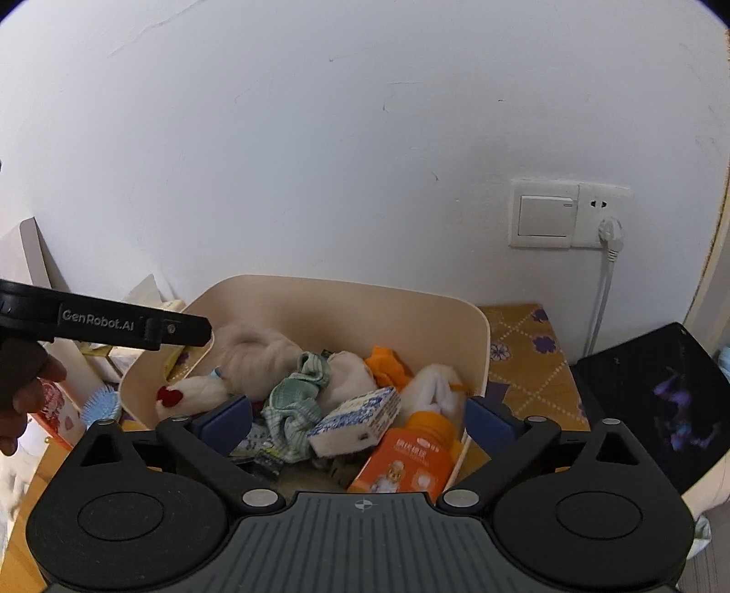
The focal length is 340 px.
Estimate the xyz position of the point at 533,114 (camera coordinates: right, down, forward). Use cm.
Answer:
(19.5, -22.2, 27.3)

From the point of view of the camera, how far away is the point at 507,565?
0.122 feet

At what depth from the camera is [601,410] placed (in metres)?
0.321

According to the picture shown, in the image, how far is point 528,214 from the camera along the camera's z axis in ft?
1.121

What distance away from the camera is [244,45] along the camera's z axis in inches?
10.28

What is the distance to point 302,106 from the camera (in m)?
0.304

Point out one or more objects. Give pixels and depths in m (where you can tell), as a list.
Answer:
- beige bin [347,297]: 0.318 m
- green checked cloth [297,397]: 0.233 m
- orange cloth [388,365]: 0.303 m
- orange bottle [411,461]: 0.185 m
- plugged cord [607,228]
- blue-patterned tissue pack [361,418]: 0.199 m

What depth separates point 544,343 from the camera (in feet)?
1.177

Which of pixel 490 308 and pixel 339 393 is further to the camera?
pixel 490 308

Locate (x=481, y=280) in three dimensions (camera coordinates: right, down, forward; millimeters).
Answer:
(164, -50, 407)

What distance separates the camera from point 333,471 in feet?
0.726

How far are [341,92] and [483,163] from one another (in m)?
0.172

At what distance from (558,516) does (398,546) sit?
0.098ft

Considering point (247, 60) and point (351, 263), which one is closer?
point (247, 60)

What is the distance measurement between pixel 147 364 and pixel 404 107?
1.205 feet

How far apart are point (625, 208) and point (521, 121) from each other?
0.183 m

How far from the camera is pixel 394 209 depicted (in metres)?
0.366
